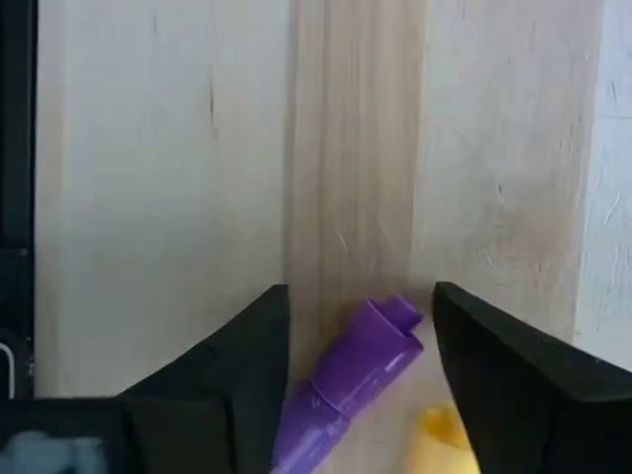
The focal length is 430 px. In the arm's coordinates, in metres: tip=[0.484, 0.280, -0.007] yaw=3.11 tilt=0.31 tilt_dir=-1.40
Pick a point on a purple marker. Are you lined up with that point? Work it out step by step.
Purple marker: at (342, 382)
Spot straight below the gripper: (372, 310)
Error right in the picture ≈ -0.007 m
Error up in the picture ≈ -0.014 m
Picture right, in the arm's axes = (cos(yaw), sin(yaw)) = (cos(3.11), sin(3.11)) = (-1.000, 0.032)
Picture up, in the arm's axes = (-sin(yaw), cos(yaw)) = (-0.032, -1.000)
Move = error right × picture right + error up × picture up = -0.007 × (-1.000, 0.032) + (-0.014) × (-0.032, -1.000) = (0.007, 0.014) m
Target = tip + move = (0.484, 0.280) + (0.007, 0.014) = (0.491, 0.294) m
Length of the move = √(0.007² + 0.014²) = 0.016 m
Lined up (within 0.02 m)? 0.016 < 0.02, so yes
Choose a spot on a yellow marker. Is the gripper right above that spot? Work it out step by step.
Yellow marker: at (445, 432)
Spot straight below the gripper: (372, 310)
Error right in the picture ≈ 0.019 m
Error up in the picture ≈ -0.029 m
Picture right, in the arm's axes = (cos(yaw), sin(yaw)) = (cos(3.11), sin(3.11)) = (-1.000, 0.032)
Picture up, in the arm's axes = (-sin(yaw), cos(yaw)) = (-0.032, -1.000)
Move = error right × picture right + error up × picture up = 0.019 × (-1.000, 0.032) + (-0.029) × (-0.032, -1.000) = (-0.018, 0.030) m
Target = tip + move = (0.484, 0.280) + (-0.018, 0.030) = (0.466, 0.310) m
Length of the move = √((-0.018)² + 0.030²) = 0.035 m
Lined up (within 0.02 m)? 0.035 ≥ 0.02, so no
